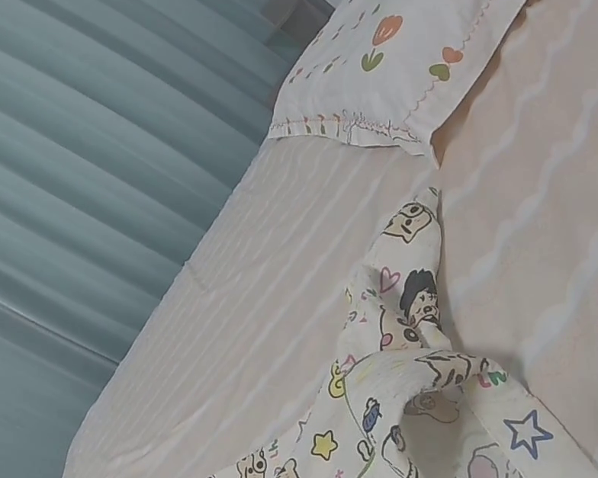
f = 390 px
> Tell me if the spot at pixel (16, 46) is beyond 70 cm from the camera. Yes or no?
yes
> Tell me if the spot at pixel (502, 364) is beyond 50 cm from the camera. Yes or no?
no
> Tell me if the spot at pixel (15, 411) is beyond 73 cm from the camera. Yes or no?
yes
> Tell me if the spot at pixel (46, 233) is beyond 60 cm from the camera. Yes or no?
yes
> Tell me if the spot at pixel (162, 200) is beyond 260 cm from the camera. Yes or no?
no
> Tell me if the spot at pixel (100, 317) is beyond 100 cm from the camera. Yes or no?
yes
